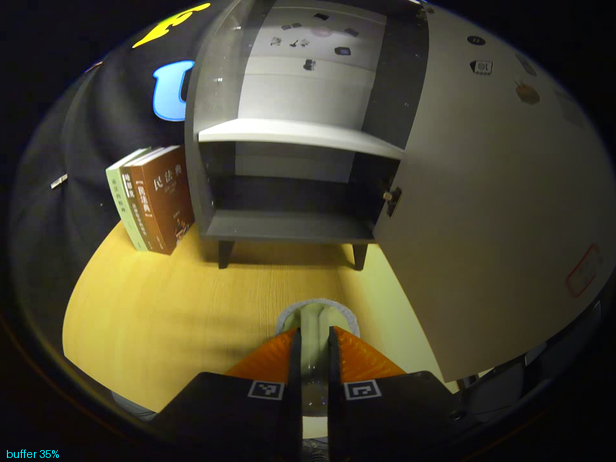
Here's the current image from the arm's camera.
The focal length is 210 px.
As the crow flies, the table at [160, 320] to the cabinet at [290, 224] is 34.9 centimetres.
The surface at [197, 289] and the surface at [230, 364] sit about 19.2 centimetres from each other.
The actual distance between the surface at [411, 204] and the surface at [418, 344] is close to 33.0 centimetres.
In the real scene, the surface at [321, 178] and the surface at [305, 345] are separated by 57.3 centimetres, point to point.
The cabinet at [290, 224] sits 40.3 centimetres from the camera.
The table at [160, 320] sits 28.8 centimetres from the camera.
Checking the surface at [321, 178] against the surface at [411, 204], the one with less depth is the surface at [411, 204].
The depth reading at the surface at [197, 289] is 37.3 centimetres.
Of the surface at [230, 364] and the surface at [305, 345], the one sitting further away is the surface at [230, 364].
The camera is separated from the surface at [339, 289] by 43.9 centimetres.
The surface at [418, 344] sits 32.8 centimetres from the camera.
